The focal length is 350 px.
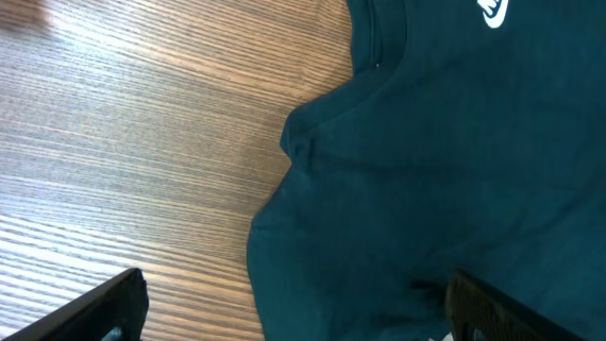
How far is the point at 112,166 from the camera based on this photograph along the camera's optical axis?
0.226 m

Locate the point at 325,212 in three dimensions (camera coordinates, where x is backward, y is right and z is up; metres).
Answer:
(-0.256, 0.017, -0.031)

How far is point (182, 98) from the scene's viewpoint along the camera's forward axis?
22.4cm

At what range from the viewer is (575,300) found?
314 mm

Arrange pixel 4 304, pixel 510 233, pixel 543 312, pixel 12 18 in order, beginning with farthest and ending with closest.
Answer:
pixel 543 312, pixel 510 233, pixel 4 304, pixel 12 18

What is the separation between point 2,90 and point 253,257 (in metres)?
0.192

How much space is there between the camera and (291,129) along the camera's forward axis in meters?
0.237

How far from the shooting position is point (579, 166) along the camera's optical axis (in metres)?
0.281

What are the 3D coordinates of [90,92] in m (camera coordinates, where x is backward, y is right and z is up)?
(-0.214, -0.134, 0.049)

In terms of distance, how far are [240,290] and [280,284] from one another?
0.098ft

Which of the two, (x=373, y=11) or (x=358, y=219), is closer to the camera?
(x=373, y=11)

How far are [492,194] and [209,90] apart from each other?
0.750 ft

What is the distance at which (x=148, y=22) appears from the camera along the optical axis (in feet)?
0.691

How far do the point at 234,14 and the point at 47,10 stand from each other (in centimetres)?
11.0

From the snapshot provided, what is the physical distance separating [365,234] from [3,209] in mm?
247

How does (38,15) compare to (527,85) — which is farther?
(527,85)

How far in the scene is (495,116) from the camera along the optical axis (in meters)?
0.258

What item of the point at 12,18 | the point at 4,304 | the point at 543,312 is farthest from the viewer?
the point at 543,312

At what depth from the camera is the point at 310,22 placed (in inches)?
8.90

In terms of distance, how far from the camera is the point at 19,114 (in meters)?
0.210

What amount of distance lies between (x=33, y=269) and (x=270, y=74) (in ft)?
0.685

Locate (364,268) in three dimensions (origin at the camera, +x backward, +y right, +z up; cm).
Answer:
(-27.1, 4.7, -7.6)

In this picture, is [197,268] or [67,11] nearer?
[67,11]
